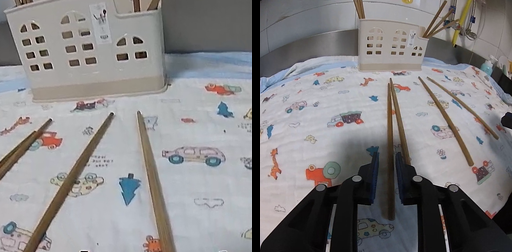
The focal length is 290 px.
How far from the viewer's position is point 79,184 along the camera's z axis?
0.796 feet

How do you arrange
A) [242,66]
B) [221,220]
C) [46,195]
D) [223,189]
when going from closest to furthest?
[221,220] → [223,189] → [46,195] → [242,66]

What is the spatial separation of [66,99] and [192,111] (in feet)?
0.566

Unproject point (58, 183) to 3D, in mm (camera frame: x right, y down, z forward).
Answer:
(-61, 50, 250)

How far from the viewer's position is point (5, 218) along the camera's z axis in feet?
0.736

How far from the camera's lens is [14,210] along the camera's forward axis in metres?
0.230

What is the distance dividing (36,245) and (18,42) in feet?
0.894

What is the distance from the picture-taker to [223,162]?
0.783 feet

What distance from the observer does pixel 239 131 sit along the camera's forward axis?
0.895 feet

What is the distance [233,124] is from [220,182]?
87 mm

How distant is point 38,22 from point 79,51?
6.6cm

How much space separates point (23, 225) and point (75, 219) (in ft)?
0.149

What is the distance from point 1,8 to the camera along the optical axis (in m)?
0.477

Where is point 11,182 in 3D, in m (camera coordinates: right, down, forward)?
(-0.113, 0.051, 0.264)

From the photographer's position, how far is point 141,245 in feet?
0.597

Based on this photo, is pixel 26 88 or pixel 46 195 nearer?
pixel 46 195

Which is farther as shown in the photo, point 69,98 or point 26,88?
point 26,88

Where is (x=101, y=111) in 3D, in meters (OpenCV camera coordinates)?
(-0.029, -0.017, 0.344)

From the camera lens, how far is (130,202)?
0.216 meters

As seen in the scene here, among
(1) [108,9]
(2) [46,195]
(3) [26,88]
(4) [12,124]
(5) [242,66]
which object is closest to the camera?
(2) [46,195]

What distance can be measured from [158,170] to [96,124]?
10.8 centimetres

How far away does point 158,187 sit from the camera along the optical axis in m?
0.225
